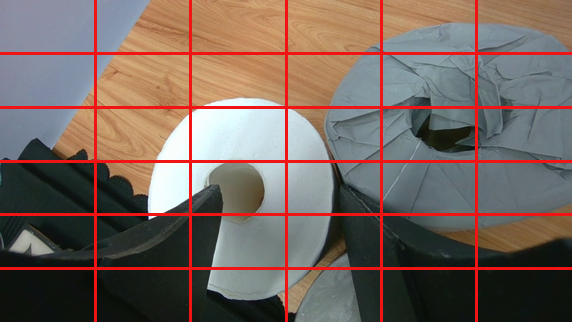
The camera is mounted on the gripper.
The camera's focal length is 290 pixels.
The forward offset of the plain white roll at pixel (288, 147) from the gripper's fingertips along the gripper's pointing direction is 21 mm.
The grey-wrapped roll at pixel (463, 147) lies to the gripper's right.
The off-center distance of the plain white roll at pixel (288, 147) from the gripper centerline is 4 mm right.
